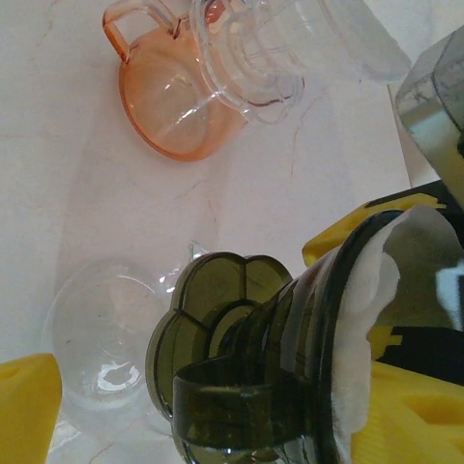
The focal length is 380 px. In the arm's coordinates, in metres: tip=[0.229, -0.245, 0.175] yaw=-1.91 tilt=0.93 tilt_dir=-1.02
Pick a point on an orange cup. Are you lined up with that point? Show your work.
Orange cup: at (170, 106)
Spot straight below the gripper: (191, 373)
Offset right in the picture ≈ 0.097 m (measured parallel to the ground, though from here the point appears left of the landing spot)
Offset up in the picture ≈ 0.174 m
Picture right, in the arm's axes = (cos(yaw), sin(yaw)) = (cos(-1.91), sin(-1.91)) = (-0.333, -0.943)
Picture up, in the arm's axes = (-sin(yaw), cos(yaw)) = (0.943, -0.333)
Move = offset right × picture right + offset up × picture up = 0.097 × (-0.333, -0.943) + 0.174 × (0.943, -0.333) = (0.132, -0.149) m
New position = tip + move = (0.229, -0.245) + (0.132, -0.149) = (0.361, -0.394) m
Distance to move = √(0.132² + (-0.149)²) = 0.199 m
Lined up (within 0.02 m)? 0.199 ≥ 0.02, so no
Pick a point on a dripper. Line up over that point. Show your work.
Dripper: at (262, 329)
Spot straight below the gripper: (191, 373)
Offset right in the picture ≈ 0.034 m
Offset up in the picture ≈ 0.010 m
Picture right, in the arm's axes = (cos(yaw), sin(yaw)) = (cos(-1.91), sin(-1.91)) = (-0.333, -0.943)
Picture up, in the arm's axes = (-sin(yaw), cos(yaw)) = (0.943, -0.333)
Move = offset right × picture right + offset up × picture up = 0.034 × (-0.333, -0.943) + 0.010 × (0.943, -0.333) = (-0.002, -0.035) m
New position = tip + move = (0.229, -0.245) + (-0.002, -0.035) = (0.227, -0.280) m
Distance to move = √((-0.002)² + (-0.035)²) = 0.035 m
Lined up to begin with (within 0.02 m)? 0.035 ≥ 0.02, so no
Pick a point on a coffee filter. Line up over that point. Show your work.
Coffee filter: at (380, 280)
Spot straight below the gripper: (191, 373)
Offset right in the picture ≈ 0.022 m
Offset up in the picture ≈ 0.021 m
Picture right, in the arm's axes = (cos(yaw), sin(yaw)) = (cos(-1.91), sin(-1.91)) = (-0.333, -0.943)
Picture up, in the arm's axes = (-sin(yaw), cos(yaw)) = (0.943, -0.333)
Move = offset right × picture right + offset up × picture up = 0.022 × (-0.333, -0.943) + 0.021 × (0.943, -0.333) = (0.012, -0.028) m
New position = tip + move = (0.229, -0.245) + (0.012, -0.028) = (0.241, -0.273) m
Distance to move = √(0.012² + (-0.028)²) = 0.030 m
Lined up to begin with (within 0.02 m)? 0.030 ≥ 0.02, so no
